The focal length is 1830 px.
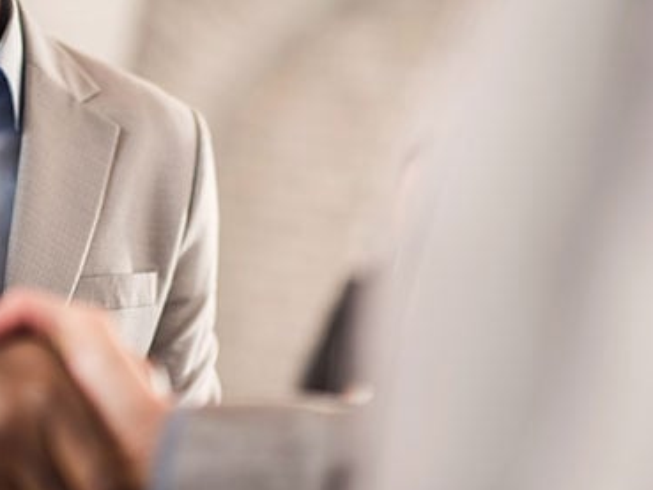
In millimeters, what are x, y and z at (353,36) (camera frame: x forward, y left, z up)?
(7747, -114, 889)

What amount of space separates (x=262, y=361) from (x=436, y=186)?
280 inches

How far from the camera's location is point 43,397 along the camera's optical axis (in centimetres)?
119

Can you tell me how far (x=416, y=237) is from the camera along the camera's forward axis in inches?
31.6

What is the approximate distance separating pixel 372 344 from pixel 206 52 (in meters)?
6.86

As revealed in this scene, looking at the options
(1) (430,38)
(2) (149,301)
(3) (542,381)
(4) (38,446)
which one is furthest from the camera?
(1) (430,38)

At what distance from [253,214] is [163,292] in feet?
19.6

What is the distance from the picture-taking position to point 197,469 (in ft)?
3.49

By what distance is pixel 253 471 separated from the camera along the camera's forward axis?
3.40ft

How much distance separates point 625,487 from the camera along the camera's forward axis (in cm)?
68

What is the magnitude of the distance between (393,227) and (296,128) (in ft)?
22.9

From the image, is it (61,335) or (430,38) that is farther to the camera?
(430,38)

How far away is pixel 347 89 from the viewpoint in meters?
7.80

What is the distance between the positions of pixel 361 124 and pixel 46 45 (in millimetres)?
5769

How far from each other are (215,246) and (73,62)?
27 cm

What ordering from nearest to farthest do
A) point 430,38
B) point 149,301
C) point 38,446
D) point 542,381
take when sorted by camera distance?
1. point 542,381
2. point 38,446
3. point 149,301
4. point 430,38

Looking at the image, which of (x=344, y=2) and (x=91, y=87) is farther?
(x=344, y=2)

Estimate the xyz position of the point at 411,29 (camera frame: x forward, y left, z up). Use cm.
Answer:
(766, -36, 91)

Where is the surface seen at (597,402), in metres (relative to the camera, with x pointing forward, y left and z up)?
(0.69, -0.10, -0.06)

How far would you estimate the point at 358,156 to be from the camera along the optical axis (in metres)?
7.82

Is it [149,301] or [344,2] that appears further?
[344,2]

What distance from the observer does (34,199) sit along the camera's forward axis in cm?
184

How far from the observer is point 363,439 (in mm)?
837
